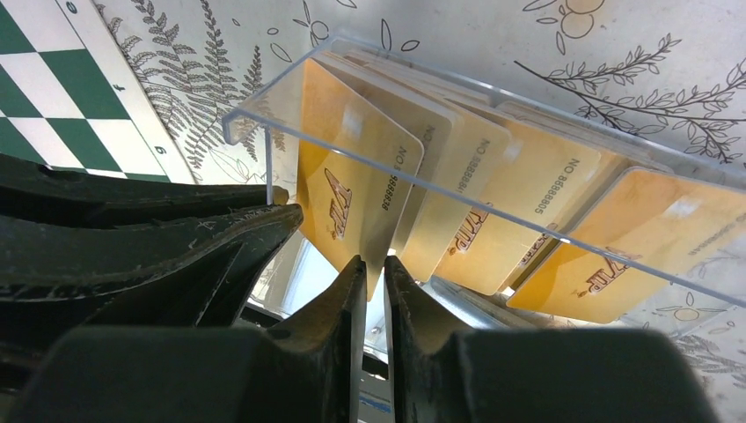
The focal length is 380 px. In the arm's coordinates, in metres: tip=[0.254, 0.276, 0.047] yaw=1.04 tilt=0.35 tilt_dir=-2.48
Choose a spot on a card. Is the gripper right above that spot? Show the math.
Card: at (664, 218)
Spot straight below the gripper: (377, 256)
Offset right in the image ≈ 0.097 m
Offset up in the image ≈ 0.024 m
Image right, in the arm's axes = (cos(yaw), sin(yaw)) = (cos(1.04), sin(1.04)) = (0.506, 0.862)
Image up, in the arm's axes = (-sin(yaw), cos(yaw)) = (-0.862, 0.506)
Move = offset right · image right + offset up · image up = 0.097 · (0.506, 0.862) + 0.024 · (-0.862, 0.506) = (0.028, 0.096) m
New position = tip + move = (0.254, 0.276) + (0.028, 0.096) = (0.282, 0.372) m
Length of the move = √(0.028² + 0.096²) = 0.100 m
Lined up (within 0.02 m)? 0.100 ≥ 0.02, so no
